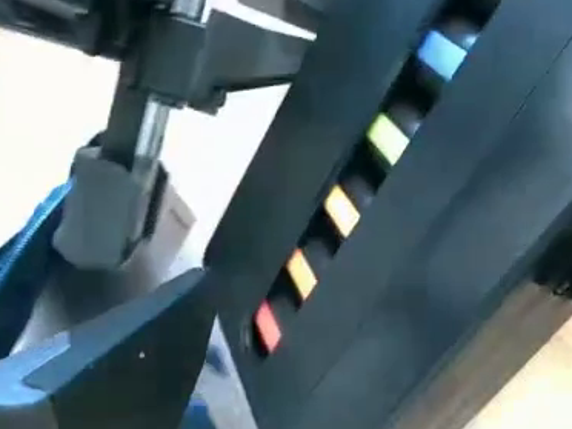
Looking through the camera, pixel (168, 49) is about 152 mm away.
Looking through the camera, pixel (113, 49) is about 151 mm away.
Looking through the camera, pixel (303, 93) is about 127 mm away.
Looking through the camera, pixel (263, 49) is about 159 mm away.
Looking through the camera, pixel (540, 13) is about 76 mm away.
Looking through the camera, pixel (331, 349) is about 106 mm away.
